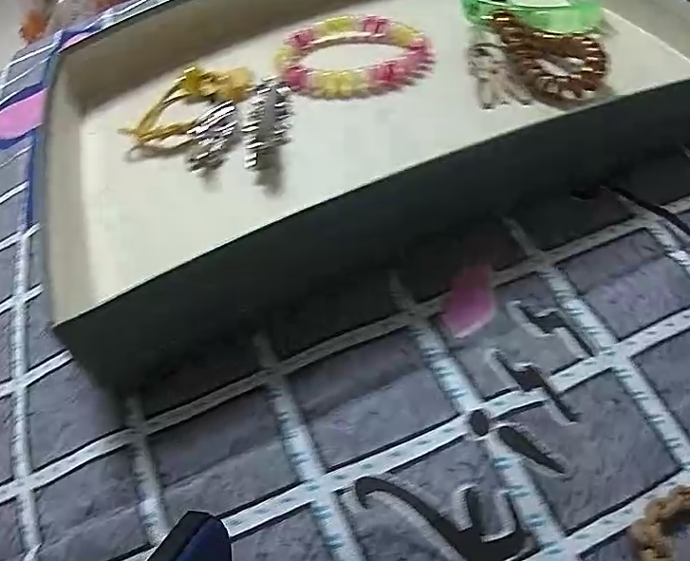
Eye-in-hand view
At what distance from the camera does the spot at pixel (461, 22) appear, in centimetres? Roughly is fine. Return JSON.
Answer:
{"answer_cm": 28}
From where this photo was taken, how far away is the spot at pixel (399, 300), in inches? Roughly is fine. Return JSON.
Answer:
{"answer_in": 7}
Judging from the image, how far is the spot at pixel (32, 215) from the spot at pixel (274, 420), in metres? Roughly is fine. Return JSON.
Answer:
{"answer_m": 0.17}
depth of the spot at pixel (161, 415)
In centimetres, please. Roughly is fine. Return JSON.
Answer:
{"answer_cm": 16}
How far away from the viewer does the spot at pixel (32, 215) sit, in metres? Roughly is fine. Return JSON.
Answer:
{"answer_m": 0.24}
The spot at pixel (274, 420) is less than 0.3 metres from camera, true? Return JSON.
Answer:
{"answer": true}
